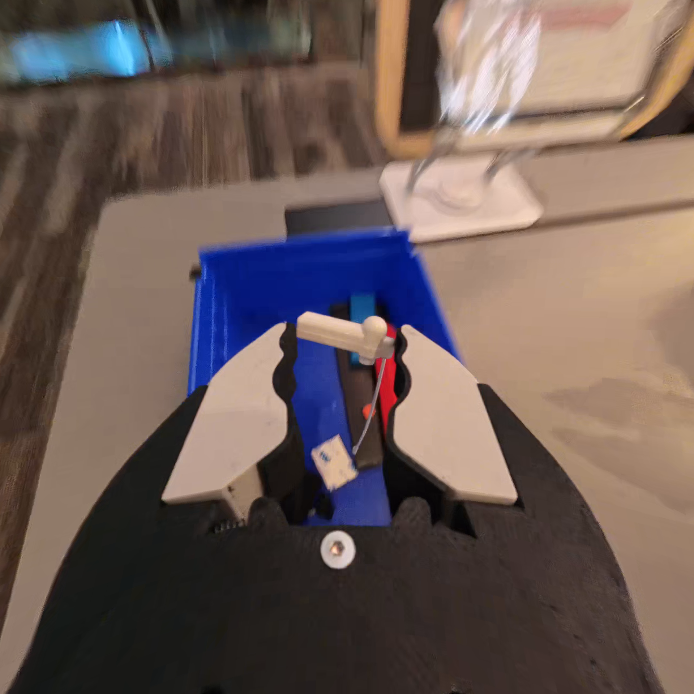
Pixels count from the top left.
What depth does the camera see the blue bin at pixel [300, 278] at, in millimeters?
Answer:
327mm.
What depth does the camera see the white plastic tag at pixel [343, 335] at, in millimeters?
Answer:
136mm.
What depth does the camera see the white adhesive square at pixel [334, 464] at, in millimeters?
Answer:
288mm.
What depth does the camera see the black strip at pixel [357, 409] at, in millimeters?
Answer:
313mm.
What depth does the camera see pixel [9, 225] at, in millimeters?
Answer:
1442mm.
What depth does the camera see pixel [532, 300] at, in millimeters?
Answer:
389mm.
